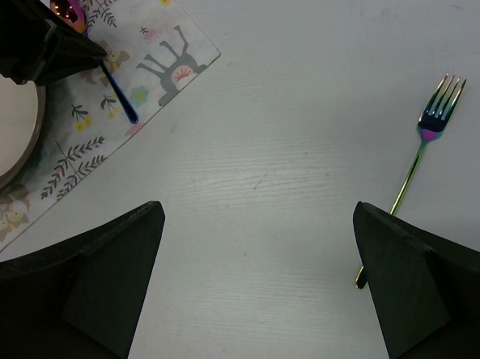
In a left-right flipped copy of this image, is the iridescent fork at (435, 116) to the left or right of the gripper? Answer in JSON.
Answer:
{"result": "left"}
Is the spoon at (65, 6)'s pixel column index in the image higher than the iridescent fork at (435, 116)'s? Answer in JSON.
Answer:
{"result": "no"}
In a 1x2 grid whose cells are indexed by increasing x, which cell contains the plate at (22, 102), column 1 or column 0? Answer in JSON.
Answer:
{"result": "column 0"}
